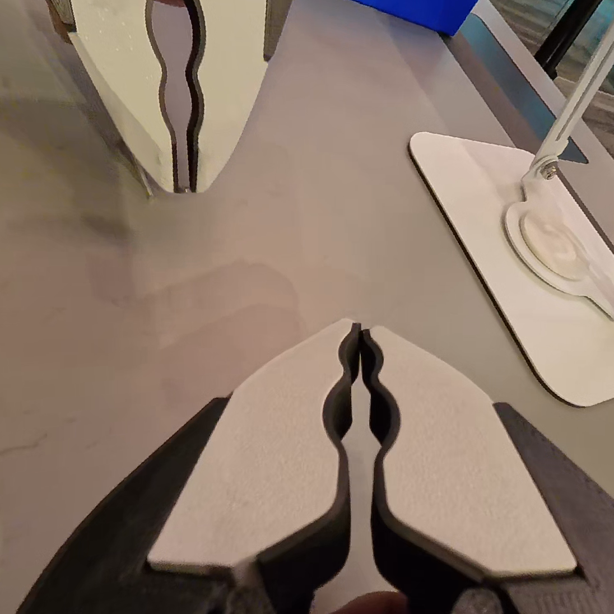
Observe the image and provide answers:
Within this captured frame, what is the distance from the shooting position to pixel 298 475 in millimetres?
76

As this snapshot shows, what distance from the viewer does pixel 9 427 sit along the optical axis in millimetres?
145

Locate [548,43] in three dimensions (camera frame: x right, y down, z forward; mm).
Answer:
(876, -927, 1629)

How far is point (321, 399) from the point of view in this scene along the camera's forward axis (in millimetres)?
94

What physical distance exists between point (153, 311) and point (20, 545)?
0.087 m

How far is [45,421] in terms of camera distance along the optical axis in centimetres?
14.9

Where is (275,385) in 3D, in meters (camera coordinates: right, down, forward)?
(-0.006, 0.018, 0.100)

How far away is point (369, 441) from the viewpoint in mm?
181

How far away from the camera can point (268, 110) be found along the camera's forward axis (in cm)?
29.1

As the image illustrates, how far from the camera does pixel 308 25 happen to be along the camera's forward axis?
0.378 m

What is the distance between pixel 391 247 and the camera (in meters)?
0.260

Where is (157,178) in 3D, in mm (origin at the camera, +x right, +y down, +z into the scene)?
(-57, -48, 193)

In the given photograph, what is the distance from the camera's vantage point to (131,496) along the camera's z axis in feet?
0.247
